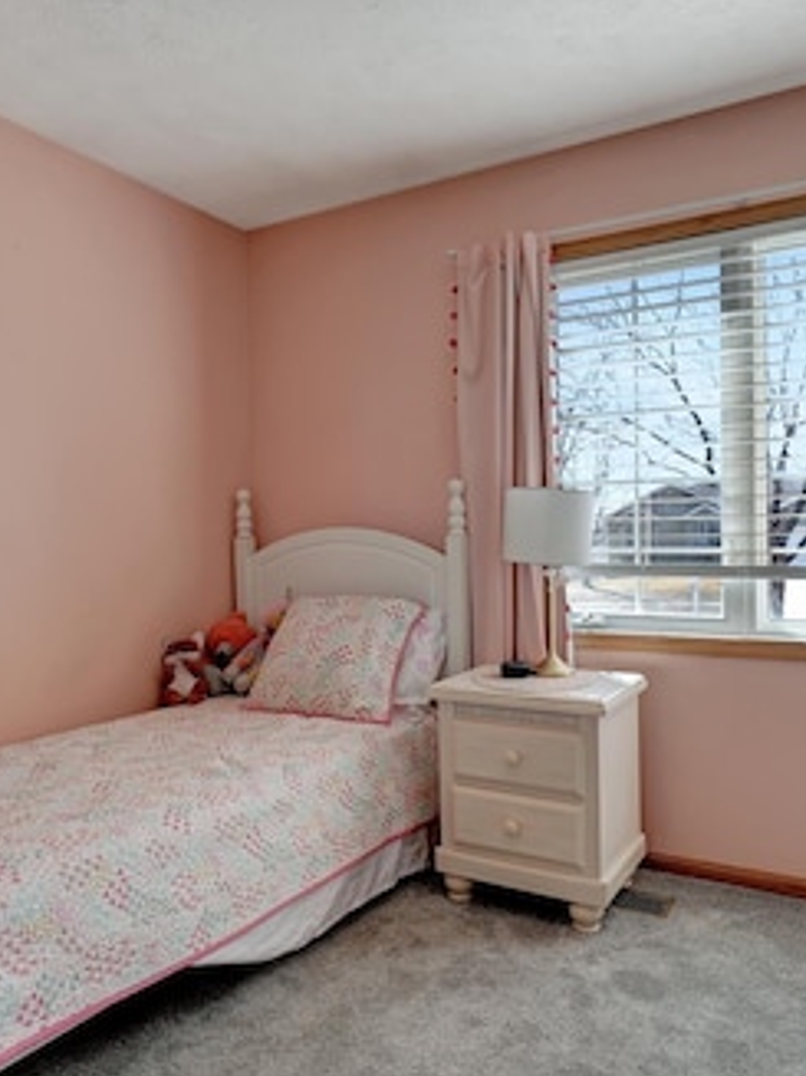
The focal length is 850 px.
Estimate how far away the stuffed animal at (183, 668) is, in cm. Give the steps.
Opposite edges: (184, 636), (184, 705)
Actual span ≈ 26.2 cm
Span in the image = 705 − 636 = 69 px
Depth = focal length × actual span / span in the image = 850 × 26.2 / 69 = 322.8 cm
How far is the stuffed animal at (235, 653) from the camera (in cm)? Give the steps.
Opposite edges: (236, 612), (236, 694)
Actual span ≈ 31.7 cm
Span in the image = 694 − 612 = 82 px
Depth = focal length × actual span / span in the image = 850 × 31.7 / 82 = 328.6 cm
